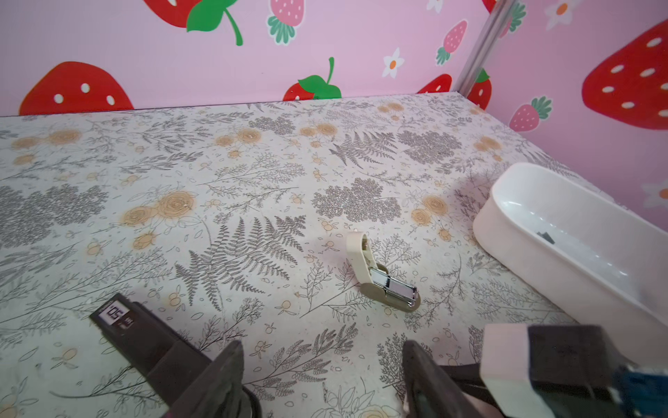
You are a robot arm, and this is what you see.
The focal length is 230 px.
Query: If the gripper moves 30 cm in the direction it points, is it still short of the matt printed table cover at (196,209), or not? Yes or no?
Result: No
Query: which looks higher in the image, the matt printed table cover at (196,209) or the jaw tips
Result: The matt printed table cover at (196,209)
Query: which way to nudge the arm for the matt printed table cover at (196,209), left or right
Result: left
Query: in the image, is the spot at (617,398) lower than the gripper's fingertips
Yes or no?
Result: Yes
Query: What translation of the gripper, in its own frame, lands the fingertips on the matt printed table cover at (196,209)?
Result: Left: 16.0 cm, down: 3.6 cm and forward: 21.1 cm
